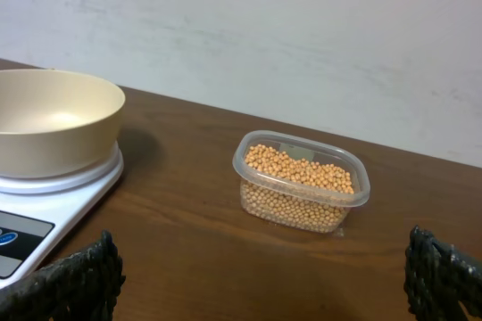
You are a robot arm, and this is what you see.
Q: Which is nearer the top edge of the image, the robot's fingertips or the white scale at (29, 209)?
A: The white scale at (29, 209) is closer to the top edge than the robot's fingertips.
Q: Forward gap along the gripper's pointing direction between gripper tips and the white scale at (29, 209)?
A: Roughly 15.4 cm ahead of the tips.
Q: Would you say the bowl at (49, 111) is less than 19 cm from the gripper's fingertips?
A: no
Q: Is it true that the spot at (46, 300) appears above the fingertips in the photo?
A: No.
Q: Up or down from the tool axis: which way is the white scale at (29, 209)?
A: It's down.
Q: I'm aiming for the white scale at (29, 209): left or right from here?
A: Confirmed: left.
